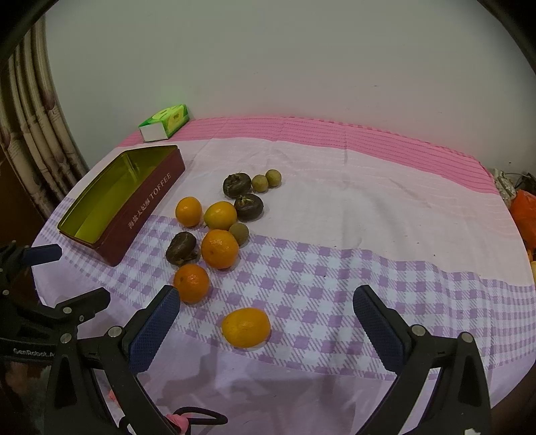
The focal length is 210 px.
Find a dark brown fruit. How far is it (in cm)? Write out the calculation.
Pixel: (237, 184)
Edges: (223, 191), (250, 177)
Size in the image = √((250 - 223)² + (191 - 177)²) = 30 px
Real size ≈ 4.3 cm
Distance = focal length · real size / size in the image = 210 · 4.3 / 30 = 30.1 cm
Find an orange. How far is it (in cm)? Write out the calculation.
Pixel: (218, 245)
Edges: (215, 268), (223, 230)
Size in the image = √((223 - 215)² + (268 - 230)²) = 39 px
Real size ≈ 4.0 cm
Distance = focal length · real size / size in the image = 210 · 4.0 / 39 = 21.5 cm
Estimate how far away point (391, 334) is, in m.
0.06
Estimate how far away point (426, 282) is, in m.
0.18
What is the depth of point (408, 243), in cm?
22.2
